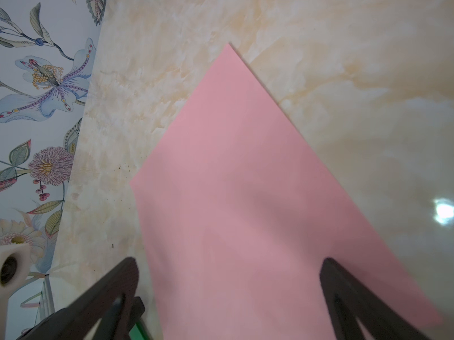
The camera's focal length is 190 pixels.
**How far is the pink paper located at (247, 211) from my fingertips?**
4.0 centimeters from the fingertips.

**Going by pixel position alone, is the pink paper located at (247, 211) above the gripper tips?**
Yes.

